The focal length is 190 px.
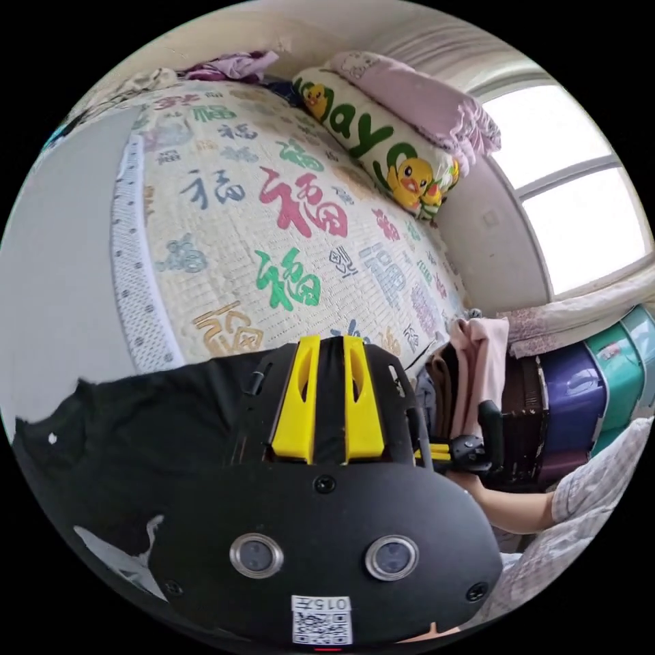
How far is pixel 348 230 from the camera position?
1.348 feet

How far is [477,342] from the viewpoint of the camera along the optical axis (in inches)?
10.79

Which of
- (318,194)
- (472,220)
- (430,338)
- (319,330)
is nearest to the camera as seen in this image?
(319,330)

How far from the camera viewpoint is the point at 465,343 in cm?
29.2

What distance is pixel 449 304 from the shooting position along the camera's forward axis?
72.3 cm

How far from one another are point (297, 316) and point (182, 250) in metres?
0.193

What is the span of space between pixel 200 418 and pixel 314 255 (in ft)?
0.994

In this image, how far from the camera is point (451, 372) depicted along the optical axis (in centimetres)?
29.4

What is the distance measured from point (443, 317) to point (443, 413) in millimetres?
427

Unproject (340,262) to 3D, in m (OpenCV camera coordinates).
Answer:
(0.021, -0.140, 0.363)

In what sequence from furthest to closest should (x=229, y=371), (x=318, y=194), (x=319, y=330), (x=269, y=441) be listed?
(x=318, y=194) > (x=319, y=330) > (x=229, y=371) > (x=269, y=441)

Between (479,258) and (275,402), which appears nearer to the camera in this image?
(275,402)

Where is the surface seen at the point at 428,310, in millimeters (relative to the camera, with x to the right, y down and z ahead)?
(306, -71, 552)

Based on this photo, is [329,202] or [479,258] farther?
[479,258]

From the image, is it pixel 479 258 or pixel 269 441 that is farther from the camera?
pixel 479 258

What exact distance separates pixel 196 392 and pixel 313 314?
0.196 metres

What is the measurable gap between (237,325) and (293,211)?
0.249m

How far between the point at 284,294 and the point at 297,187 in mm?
276

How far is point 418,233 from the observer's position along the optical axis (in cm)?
73.9

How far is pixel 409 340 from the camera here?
1.437 ft

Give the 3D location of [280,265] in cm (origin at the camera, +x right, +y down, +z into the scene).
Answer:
(-7.7, -10.5, 28.1)

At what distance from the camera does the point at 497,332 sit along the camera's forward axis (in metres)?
0.360

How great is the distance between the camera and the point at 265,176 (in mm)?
309
